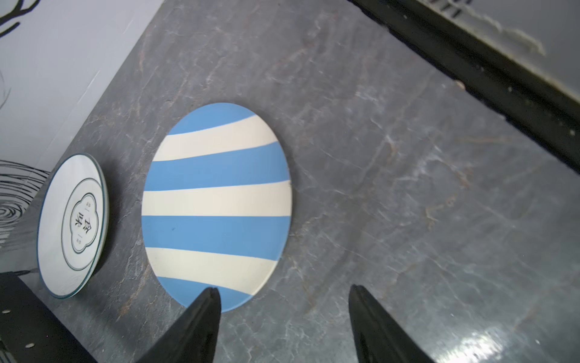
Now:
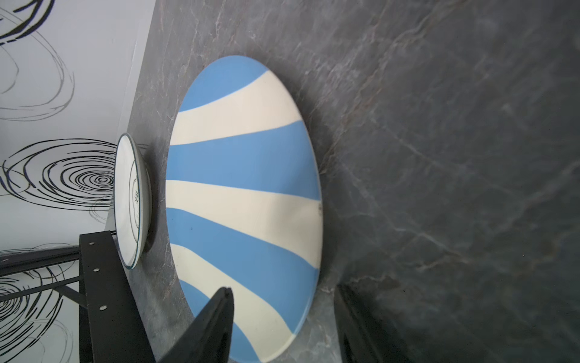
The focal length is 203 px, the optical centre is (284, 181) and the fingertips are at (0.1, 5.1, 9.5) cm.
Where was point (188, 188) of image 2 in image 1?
[170, 195]
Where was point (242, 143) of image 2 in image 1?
[233, 156]
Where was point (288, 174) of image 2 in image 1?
[269, 170]
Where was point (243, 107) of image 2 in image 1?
[235, 134]
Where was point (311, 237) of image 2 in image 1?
[284, 202]
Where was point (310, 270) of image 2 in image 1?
[285, 220]
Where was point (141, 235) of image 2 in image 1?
[97, 253]
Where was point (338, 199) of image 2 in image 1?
[296, 182]
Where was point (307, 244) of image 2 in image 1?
[282, 207]
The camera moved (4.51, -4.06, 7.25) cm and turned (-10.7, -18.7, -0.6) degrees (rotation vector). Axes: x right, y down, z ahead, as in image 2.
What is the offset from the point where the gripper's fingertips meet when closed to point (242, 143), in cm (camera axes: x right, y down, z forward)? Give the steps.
Same point in image 1: (233, 156)
Lens distortion: small
Corrected for the turn = (233, 156) rotated by (10.7, 18.7, 0.6) degrees = (300, 117)
Parallax in x = 300 - 242 = 58 px
Pixels from centre = 300 - 284 = 16 px
Depth = (focal length · move right - pixels from centre · move ahead) / parallax = (203 · 4.51 - 16 · 7.25) / 58 = (915.53 - 116) / 58 = 799.53 / 58 = 13.8 cm
Right of the camera ≈ -2.9 cm
Down from the camera ≈ -2.4 cm
From the fingertips = (right, down, depth) - fingertips = (-2.9, -2.4, 13.8) - (0.1, 5.1, 9.5) = (-3.0, -7.5, 4.3) cm
Is that point where the fingertips would close? no
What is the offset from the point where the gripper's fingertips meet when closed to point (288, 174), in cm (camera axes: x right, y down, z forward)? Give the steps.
Same point in image 1: (269, 170)
Lens distortion: small
Corrected for the turn = (269, 170) rotated by (10.7, 18.7, 0.6) degrees = (337, 130)
Parallax in x = 337 - 288 = 49 px
Pixels from centre = 337 - 284 = 53 px
Depth = (focal length · move right - pixels from centre · move ahead) / parallax = (203 · 4.51 - 53 · 7.25) / 49 = (915.53 - 384.25) / 49 = 531.28 / 49 = 10.8 cm
Right of the camera = (x - centre x) · depth / focal length = (288 - 284) · 10.8 / 203 = 0.2 cm
Down from the camera = (y - centre y) · depth / focal length = (174 - 181) · 10.8 / 203 = -0.4 cm
From the fingertips = (right, down, depth) - fingertips = (0.2, -0.4, 10.8) - (0.1, 5.1, 9.5) = (0.1, -5.5, 1.3) cm
Is that point where the fingertips would close? no
